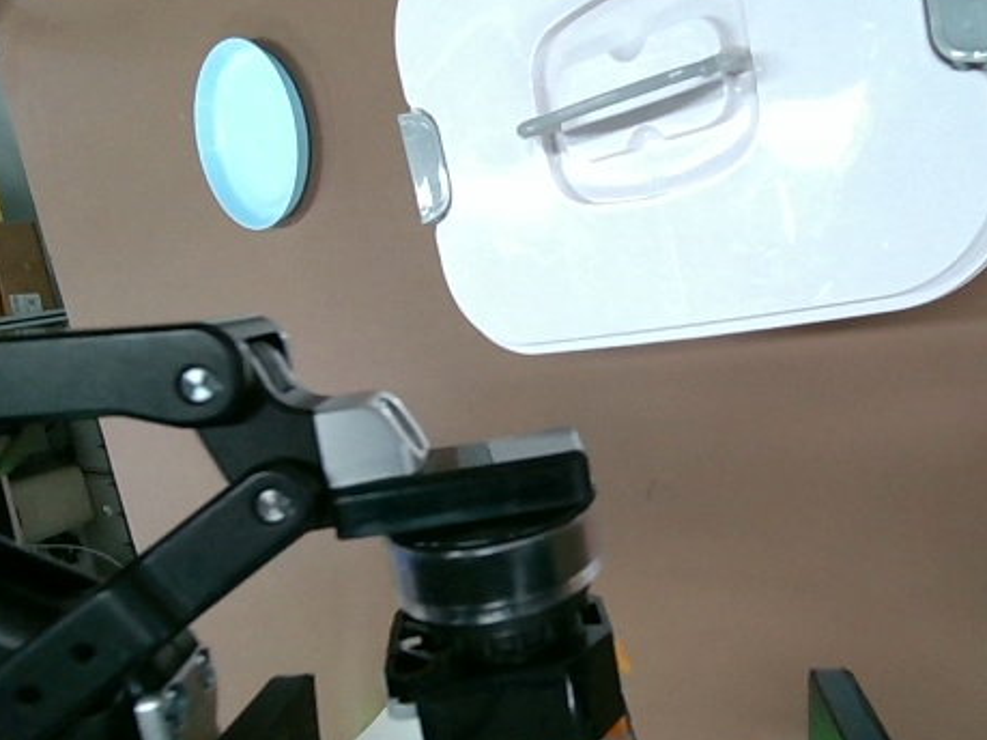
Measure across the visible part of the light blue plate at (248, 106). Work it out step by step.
Physical span ≈ 18.2 cm
Opposite edges: (236, 40), (267, 227)
Apparent span = √((267 - 236)² + (227 - 40)²) = 190 px
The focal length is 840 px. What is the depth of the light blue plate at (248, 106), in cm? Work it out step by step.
Distance = focal length · physical span / apparent span = 840 · 18.2 / 190 = 80.5 cm
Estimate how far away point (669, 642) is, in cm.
67.7
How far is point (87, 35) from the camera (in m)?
1.019
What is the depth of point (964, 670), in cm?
53.2
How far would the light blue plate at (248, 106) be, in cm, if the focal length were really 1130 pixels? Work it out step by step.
Distance = focal length · physical span / apparent span = 1130 · 18.2 / 190 = 108.2 cm
